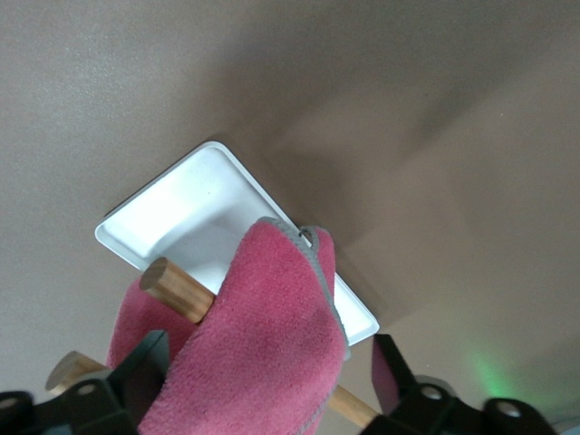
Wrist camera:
Q1. Is the white tray near (190,217) located on the left relative to the gripper in this image?
A1. yes

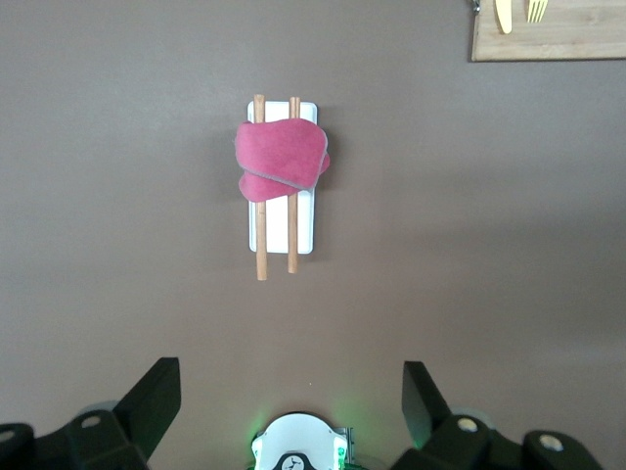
Q2. Is the magenta cloth near (284,157) located on the left relative to the gripper in this image?
A2. yes

